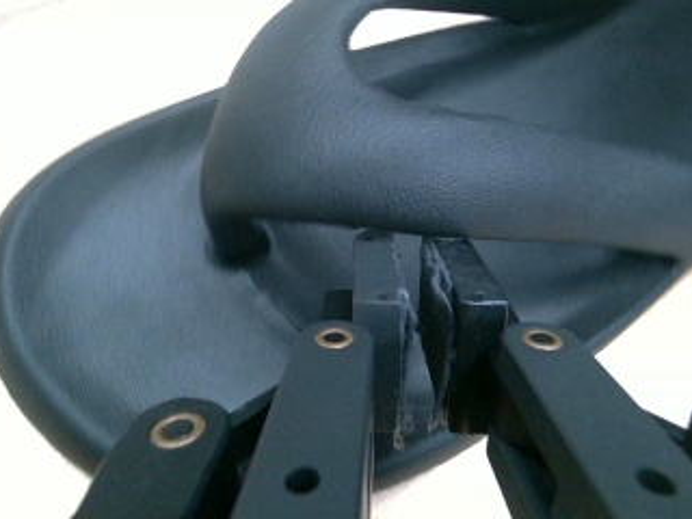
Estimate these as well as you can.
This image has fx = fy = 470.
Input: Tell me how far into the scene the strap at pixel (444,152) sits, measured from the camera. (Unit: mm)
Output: Around 91 millimetres.
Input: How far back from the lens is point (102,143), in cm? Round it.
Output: Around 13 centimetres.
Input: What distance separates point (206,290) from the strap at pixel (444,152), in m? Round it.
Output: Around 0.07 metres.
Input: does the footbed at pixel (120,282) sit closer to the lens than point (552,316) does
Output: Yes.
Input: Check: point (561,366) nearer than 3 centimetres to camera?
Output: No.
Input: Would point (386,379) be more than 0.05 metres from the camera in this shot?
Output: Yes.
